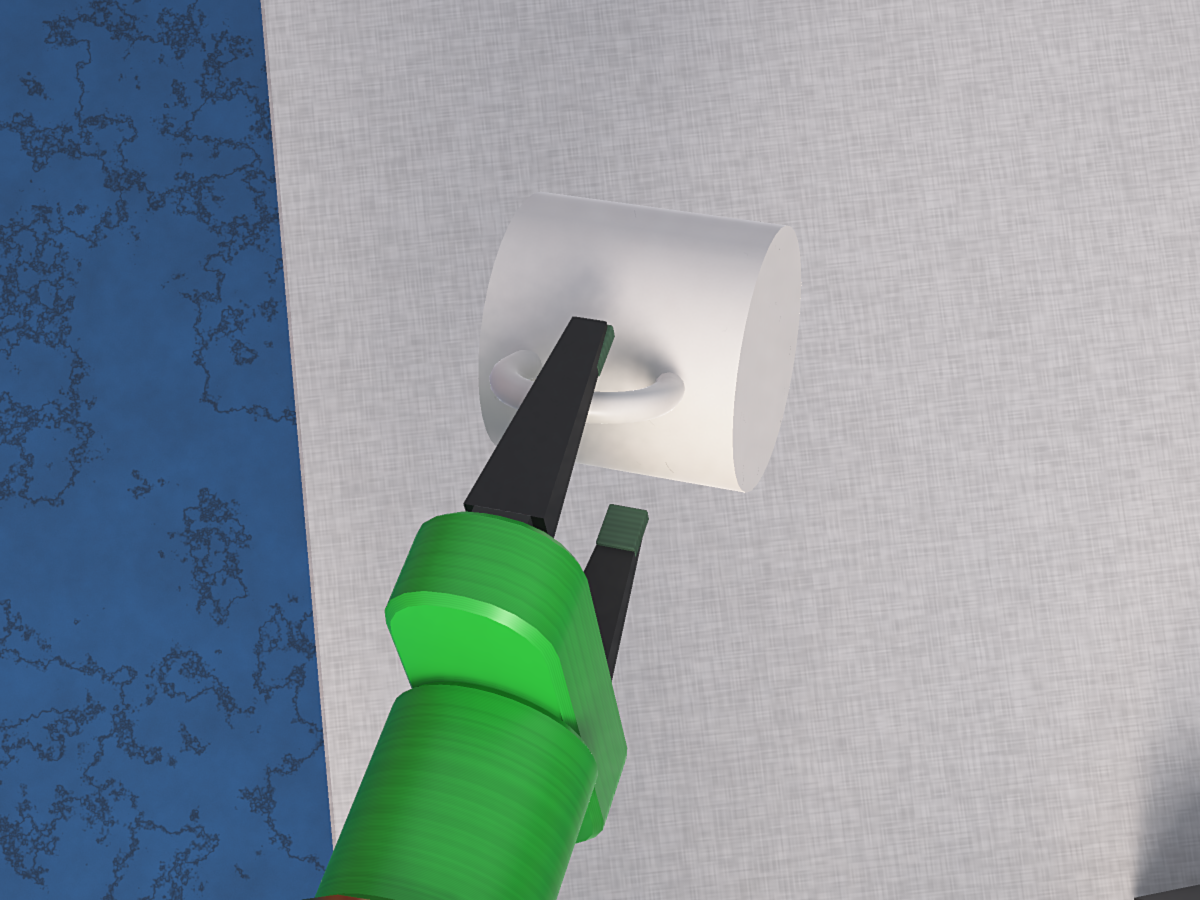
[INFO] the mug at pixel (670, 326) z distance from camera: 65.0 cm
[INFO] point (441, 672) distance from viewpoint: 59.0 cm
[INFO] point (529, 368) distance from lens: 65.9 cm
